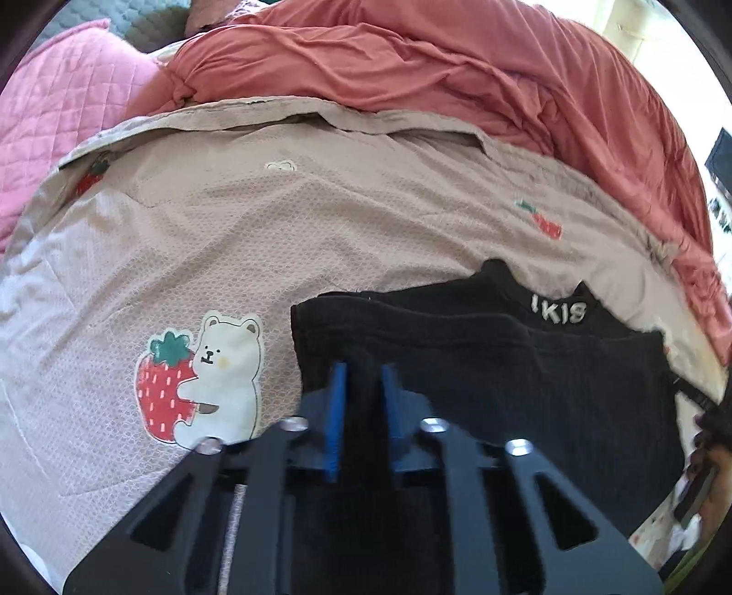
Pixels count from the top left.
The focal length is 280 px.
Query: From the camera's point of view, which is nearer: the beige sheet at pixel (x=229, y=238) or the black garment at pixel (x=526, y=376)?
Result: the black garment
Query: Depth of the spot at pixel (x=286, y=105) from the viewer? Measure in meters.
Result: approximately 0.276 meters
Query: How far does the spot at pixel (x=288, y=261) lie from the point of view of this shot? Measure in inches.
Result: approximately 7.7 inches
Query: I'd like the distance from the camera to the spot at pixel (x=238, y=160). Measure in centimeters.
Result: approximately 24.8 centimeters
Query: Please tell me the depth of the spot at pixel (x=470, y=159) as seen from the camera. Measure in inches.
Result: approximately 13.2 inches
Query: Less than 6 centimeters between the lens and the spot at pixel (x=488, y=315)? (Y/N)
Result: N
